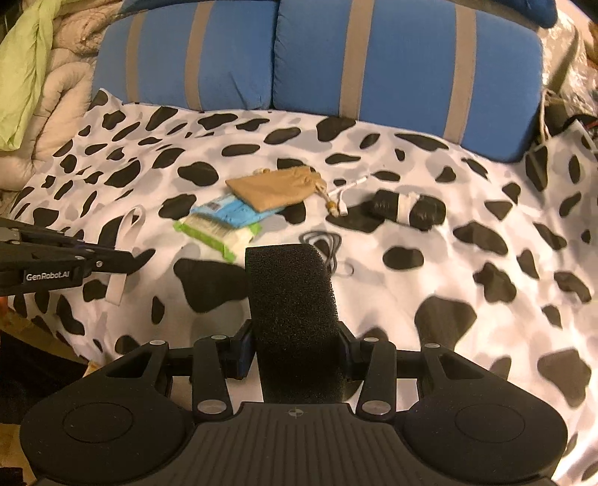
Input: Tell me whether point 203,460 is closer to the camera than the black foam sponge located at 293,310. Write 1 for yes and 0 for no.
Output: 1
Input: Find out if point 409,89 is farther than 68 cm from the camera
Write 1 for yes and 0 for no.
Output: 0
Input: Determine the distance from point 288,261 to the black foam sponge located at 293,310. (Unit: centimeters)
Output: around 2.3 cm
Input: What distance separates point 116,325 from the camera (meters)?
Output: around 0.275 m
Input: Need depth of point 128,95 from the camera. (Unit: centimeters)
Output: around 58.2 cm
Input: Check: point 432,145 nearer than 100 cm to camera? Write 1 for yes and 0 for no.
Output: 1
